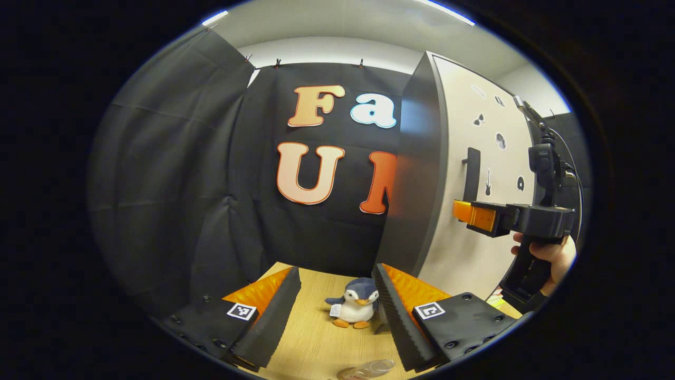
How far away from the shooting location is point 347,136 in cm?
77.5

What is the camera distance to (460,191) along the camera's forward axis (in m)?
0.253

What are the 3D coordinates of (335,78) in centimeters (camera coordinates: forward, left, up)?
(80.0, 0.1, 78.2)

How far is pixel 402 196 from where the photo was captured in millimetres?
479

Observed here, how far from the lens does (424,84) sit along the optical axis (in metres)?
0.323

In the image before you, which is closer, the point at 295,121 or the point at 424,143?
the point at 424,143

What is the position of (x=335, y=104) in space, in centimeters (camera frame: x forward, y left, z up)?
(79.2, 0.1, 53.4)

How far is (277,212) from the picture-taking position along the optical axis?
815 millimetres

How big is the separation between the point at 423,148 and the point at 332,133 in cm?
52.6

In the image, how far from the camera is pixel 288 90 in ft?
2.619

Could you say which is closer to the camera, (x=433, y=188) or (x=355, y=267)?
(x=433, y=188)

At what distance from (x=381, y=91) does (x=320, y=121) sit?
42.5 cm

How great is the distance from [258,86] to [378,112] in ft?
2.519

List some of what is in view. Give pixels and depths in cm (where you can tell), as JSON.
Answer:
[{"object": "small stuffed penguin", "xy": [356, 309], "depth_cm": 38.7}, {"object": "clear bottle", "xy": [369, 369]}, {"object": "cabinet", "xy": [416, 173], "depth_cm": 38.9}, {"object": "wooden table", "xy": [311, 343]}, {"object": "dark handle", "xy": [470, 173], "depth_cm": 21.8}]

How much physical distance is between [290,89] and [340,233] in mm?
956

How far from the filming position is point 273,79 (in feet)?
2.610

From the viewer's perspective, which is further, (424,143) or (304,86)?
(304,86)

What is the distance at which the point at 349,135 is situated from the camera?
0.774 m
